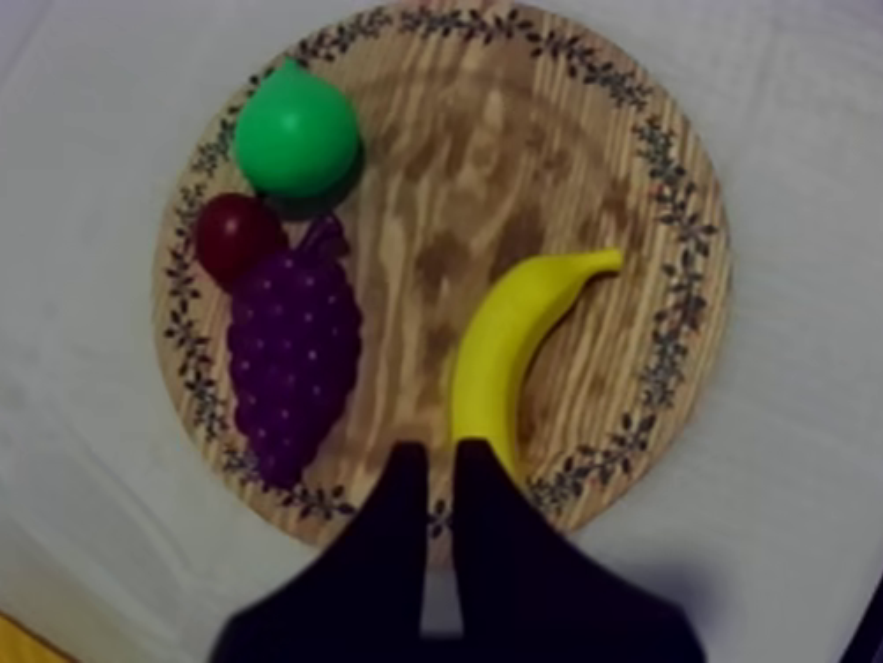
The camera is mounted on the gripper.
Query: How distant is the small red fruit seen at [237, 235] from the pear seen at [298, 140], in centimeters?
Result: Approx. 6.2 cm.
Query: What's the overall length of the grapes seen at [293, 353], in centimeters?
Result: Approx. 12.7 cm.
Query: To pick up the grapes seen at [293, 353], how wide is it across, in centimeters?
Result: Approx. 6.8 cm.
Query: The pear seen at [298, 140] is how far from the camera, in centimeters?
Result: Approx. 35.5 cm.
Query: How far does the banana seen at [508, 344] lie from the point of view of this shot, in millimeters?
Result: Approx. 324 mm.
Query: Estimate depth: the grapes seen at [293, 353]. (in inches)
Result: Approx. 13.0 in.
